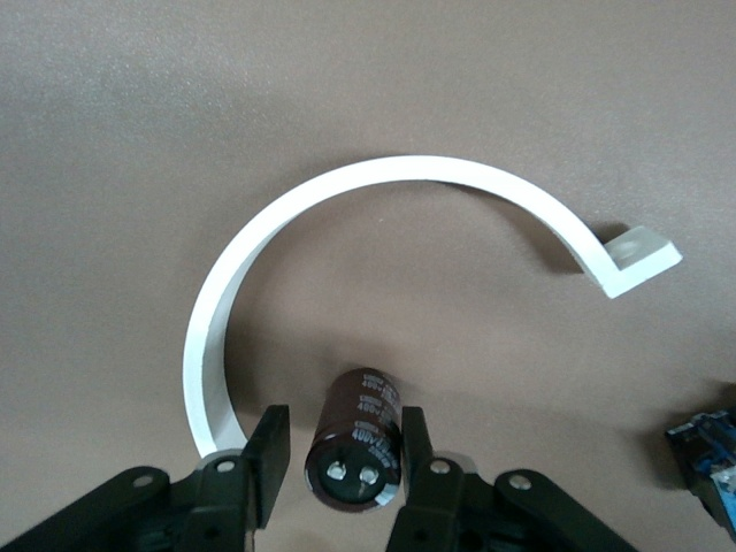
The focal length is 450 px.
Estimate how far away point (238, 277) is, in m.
0.158
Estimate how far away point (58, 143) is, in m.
0.160
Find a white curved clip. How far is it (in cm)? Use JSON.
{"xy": [345, 184], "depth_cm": 13.8}
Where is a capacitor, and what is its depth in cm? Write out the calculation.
Pixel: (355, 443)
Endpoints: (313, 439), (400, 439)
Apparent size = 400 − 313 = 87 px
Physical size ≈ 2.8 cm
Depth = focal length × physical size / apparent size = 450 × 2.8 / 87 = 14.5 cm
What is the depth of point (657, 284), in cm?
17.0
